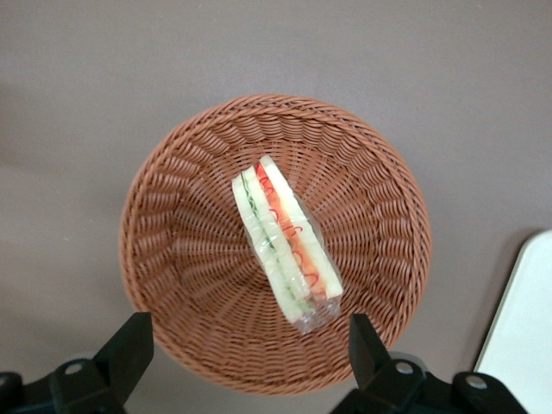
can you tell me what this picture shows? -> a wrapped sandwich sits in a round wicker basket on a grey surface, with black gripper fingers at the bottom and part of a white object on the right.
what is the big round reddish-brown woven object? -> a wicker basket
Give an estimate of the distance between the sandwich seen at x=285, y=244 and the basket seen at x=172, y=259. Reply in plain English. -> About 0.154m.
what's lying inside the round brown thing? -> a sandwich in clear wrap
